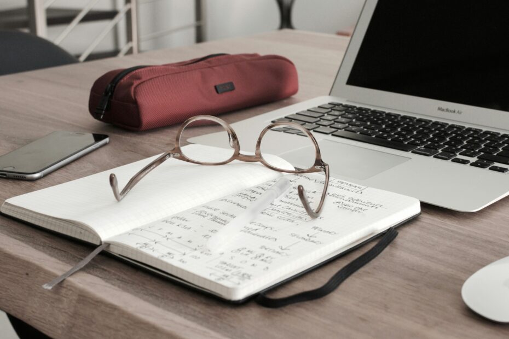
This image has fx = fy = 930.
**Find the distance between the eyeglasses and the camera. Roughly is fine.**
659 millimetres.

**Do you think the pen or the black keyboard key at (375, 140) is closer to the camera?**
The pen.

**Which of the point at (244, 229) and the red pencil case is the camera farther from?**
The red pencil case.

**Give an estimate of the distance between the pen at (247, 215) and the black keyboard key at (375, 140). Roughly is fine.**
207 millimetres.

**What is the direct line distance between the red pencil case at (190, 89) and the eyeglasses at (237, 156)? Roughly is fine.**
179 millimetres.

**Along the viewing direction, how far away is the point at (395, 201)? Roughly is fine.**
606 millimetres.

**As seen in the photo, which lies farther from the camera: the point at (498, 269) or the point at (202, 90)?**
The point at (202, 90).

